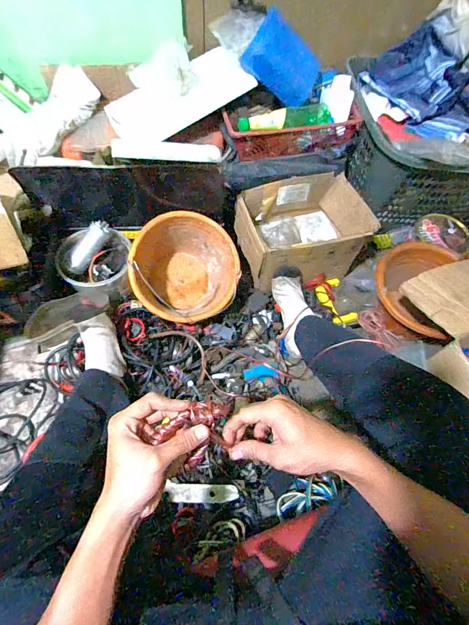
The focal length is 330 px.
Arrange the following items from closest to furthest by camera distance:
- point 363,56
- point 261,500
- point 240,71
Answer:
point 261,500 < point 240,71 < point 363,56

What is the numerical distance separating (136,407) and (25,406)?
0.572 metres

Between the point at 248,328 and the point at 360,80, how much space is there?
726 millimetres

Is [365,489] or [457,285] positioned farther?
[457,285]

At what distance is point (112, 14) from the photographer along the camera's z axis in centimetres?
75.0

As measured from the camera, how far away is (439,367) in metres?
0.664

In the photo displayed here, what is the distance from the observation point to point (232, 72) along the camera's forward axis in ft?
2.582

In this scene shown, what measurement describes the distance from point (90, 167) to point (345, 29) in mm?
767

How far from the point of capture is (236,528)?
639 mm

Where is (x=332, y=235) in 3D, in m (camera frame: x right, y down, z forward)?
(0.285, -0.224, 0.964)

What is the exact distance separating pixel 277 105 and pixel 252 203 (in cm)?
24.9

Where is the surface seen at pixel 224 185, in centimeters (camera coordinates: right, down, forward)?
(-2.7, -33.0, 86.2)

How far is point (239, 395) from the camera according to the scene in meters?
0.724

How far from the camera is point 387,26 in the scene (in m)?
0.871

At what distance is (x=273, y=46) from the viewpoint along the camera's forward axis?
747mm

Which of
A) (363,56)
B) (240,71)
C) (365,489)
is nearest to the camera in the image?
(365,489)

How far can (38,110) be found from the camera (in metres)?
0.803

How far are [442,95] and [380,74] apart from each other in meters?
0.166

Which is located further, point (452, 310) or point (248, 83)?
point (248, 83)

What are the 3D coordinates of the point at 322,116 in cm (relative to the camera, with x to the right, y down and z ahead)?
(21.8, -48.7, 82.4)

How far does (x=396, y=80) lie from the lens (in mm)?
876

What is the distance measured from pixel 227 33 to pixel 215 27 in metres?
0.043
